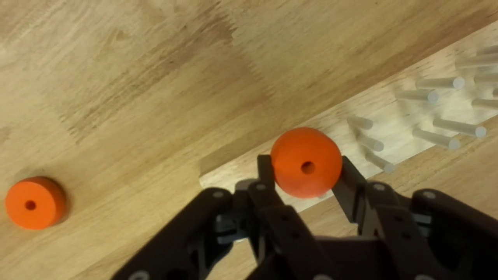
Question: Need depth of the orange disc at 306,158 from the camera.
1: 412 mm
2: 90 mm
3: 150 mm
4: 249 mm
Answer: 3: 150 mm

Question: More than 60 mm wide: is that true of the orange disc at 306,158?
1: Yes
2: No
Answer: 2: No

